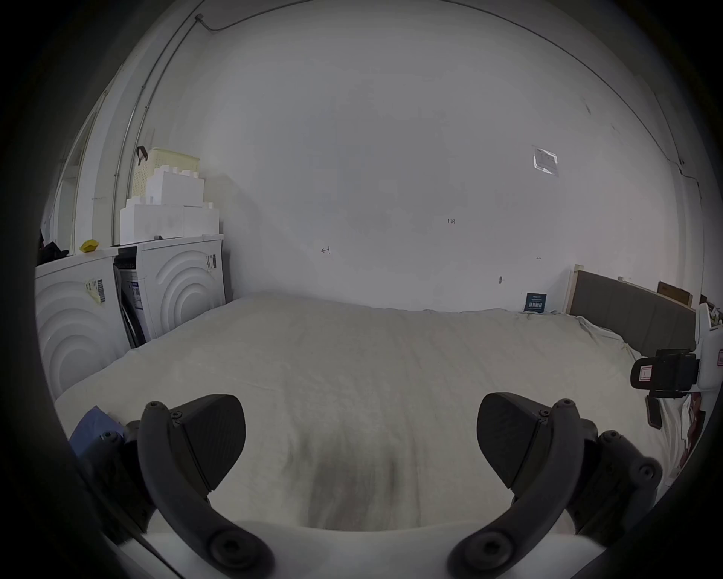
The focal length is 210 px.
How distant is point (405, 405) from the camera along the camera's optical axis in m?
0.401

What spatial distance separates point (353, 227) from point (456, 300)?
67.0 centimetres

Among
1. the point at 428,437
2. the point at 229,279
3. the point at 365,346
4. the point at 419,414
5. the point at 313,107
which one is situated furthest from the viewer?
the point at 229,279

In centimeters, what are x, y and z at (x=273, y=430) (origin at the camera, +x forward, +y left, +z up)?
(30.8, 15.8, -25.0)

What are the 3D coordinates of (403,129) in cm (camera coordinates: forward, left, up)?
(90.4, -21.7, 84.7)

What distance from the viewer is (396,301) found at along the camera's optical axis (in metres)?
1.121

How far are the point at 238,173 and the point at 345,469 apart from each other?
1.432 m

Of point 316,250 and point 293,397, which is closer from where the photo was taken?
point 293,397

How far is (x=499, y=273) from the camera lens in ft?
3.415

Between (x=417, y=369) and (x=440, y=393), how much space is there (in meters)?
0.106

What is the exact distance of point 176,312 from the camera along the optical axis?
70.5cm

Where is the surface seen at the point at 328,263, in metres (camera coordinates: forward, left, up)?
(1.106, 0.178, 0.142)

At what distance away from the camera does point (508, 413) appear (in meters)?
0.061

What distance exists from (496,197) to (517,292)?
559 mm

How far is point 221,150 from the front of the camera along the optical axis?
0.985 metres

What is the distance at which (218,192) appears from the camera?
1.053m

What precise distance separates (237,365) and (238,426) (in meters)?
0.497

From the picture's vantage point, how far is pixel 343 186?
1.007 meters

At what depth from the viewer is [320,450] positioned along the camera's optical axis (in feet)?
0.932

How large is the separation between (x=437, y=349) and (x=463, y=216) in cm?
73.0

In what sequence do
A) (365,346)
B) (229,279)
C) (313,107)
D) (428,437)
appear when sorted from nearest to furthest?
(428,437) < (365,346) < (313,107) < (229,279)

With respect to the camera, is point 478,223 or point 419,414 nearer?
point 419,414

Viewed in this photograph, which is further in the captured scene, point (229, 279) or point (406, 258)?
point (229, 279)
